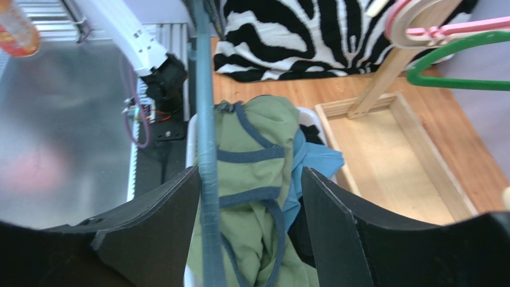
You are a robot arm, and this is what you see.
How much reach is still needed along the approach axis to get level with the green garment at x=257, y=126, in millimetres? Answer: 202 millimetres
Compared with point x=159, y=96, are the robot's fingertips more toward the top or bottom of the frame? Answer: bottom
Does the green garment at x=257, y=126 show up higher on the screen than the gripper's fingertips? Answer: yes
